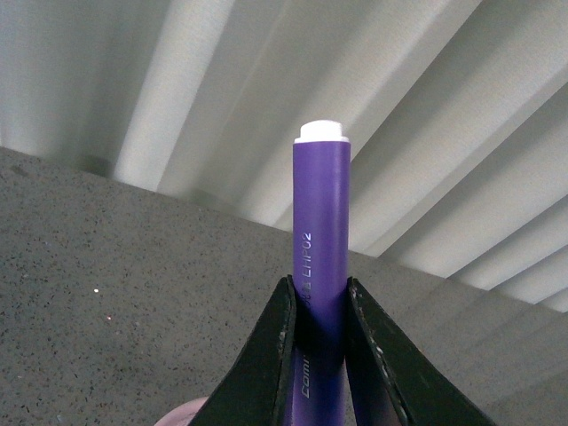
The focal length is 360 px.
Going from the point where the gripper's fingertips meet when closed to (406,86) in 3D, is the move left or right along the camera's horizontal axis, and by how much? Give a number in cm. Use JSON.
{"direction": "right", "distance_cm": 11.1}

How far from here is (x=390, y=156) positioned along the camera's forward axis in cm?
44.6

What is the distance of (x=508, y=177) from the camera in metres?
0.50

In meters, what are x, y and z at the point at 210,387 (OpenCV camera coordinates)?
(-0.058, 0.135, 0.280)

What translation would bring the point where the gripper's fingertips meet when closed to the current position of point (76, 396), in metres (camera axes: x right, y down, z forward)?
(-0.145, 0.095, 0.128)

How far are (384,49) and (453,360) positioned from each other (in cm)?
41.5

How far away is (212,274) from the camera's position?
1.181 feet

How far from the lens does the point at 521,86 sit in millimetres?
371

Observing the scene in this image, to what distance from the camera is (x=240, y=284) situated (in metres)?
0.37

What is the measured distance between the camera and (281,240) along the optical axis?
458 millimetres

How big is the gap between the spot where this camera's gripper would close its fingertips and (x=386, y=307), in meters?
0.42

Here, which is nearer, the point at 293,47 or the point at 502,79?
the point at 293,47

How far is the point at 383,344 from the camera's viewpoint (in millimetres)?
72

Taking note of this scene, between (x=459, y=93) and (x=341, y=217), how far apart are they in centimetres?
36.7

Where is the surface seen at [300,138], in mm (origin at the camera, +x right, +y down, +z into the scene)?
(4, -20, 90)

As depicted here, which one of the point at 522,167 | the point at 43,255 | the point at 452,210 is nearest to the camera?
the point at 43,255

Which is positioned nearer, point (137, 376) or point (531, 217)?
point (137, 376)

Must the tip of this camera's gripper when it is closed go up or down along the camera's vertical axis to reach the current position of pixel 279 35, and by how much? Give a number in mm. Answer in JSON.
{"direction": "up", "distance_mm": 189}

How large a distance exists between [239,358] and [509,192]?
0.56 metres

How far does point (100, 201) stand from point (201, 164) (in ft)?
0.37

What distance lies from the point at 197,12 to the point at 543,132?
441 mm

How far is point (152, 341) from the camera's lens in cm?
28.1

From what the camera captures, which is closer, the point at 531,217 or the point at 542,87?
the point at 542,87

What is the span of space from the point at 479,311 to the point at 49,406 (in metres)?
0.64

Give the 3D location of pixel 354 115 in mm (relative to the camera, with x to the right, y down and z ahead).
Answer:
(71, -103, 357)

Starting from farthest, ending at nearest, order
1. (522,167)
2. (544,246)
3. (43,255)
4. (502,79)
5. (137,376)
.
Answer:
(544,246) → (522,167) → (502,79) → (43,255) → (137,376)

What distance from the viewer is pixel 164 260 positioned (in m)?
0.34
